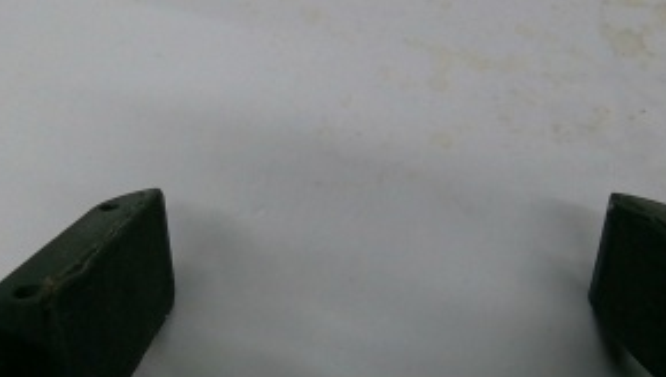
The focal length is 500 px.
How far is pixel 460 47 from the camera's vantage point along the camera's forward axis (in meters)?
0.134

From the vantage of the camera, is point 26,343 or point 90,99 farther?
point 90,99

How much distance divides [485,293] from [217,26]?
0.097 metres

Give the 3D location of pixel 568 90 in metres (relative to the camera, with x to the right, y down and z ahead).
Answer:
(0.060, -0.025, 0.128)

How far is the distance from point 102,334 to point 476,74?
0.105 meters

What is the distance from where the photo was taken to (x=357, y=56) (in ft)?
0.434

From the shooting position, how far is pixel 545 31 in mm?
137

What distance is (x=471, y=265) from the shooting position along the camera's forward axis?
0.106 m

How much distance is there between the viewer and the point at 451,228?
110 millimetres

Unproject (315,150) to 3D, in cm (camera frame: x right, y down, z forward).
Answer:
(-0.4, -0.9, 11.9)

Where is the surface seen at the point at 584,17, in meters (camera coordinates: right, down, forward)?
(0.071, -0.048, 0.139)

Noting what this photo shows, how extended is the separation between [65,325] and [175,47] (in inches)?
3.60

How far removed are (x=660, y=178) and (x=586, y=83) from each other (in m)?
0.030

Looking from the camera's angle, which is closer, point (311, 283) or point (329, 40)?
point (311, 283)

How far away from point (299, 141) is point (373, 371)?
2.16 inches

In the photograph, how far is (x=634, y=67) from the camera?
13.1 cm

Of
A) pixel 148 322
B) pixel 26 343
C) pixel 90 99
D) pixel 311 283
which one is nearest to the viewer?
pixel 26 343

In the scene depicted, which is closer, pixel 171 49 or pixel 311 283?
pixel 311 283

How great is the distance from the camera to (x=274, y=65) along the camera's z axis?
13.1 centimetres

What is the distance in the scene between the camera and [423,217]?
0.111 m

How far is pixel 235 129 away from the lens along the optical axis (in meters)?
0.121

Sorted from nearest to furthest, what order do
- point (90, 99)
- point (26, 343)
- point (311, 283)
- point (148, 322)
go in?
point (26, 343) → point (148, 322) → point (311, 283) → point (90, 99)
